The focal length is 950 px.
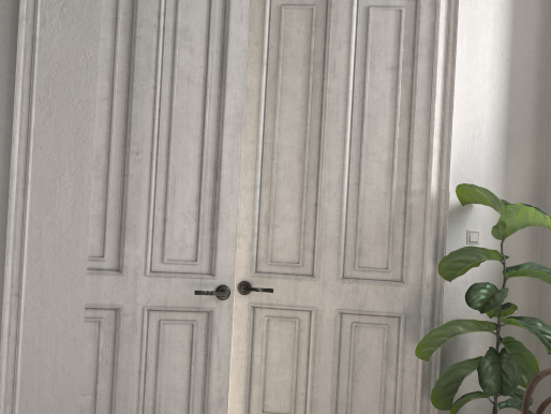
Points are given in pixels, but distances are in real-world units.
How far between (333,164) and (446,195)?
2.09ft

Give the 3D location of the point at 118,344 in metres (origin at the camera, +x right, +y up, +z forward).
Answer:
(-0.80, -0.70, 4.80)

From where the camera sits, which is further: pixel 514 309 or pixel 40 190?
pixel 514 309

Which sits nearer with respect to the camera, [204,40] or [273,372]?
[204,40]

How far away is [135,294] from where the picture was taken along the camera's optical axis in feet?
15.9

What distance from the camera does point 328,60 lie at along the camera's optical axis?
5403mm

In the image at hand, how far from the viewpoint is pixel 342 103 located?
5.40 meters

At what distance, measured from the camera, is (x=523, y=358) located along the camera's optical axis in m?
5.17

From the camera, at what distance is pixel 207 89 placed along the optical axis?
196 inches

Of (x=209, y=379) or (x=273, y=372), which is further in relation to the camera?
(x=273, y=372)

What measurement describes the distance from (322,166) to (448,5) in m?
1.12

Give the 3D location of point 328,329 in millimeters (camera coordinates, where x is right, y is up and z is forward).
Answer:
(294, -688, 5378)

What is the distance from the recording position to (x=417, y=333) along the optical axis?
5344 mm

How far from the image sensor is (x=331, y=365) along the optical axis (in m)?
5.38

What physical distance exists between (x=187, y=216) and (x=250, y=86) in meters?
0.94

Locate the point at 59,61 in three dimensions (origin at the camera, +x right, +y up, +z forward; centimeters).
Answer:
(-108, 73, 469)

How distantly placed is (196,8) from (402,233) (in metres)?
1.68

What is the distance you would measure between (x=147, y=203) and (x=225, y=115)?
0.62m

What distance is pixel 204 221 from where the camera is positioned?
4.97 m

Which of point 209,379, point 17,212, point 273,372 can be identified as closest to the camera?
point 17,212

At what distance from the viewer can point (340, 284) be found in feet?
17.7

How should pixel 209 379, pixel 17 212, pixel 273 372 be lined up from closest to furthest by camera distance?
pixel 17 212 < pixel 209 379 < pixel 273 372

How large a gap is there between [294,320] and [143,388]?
999 millimetres
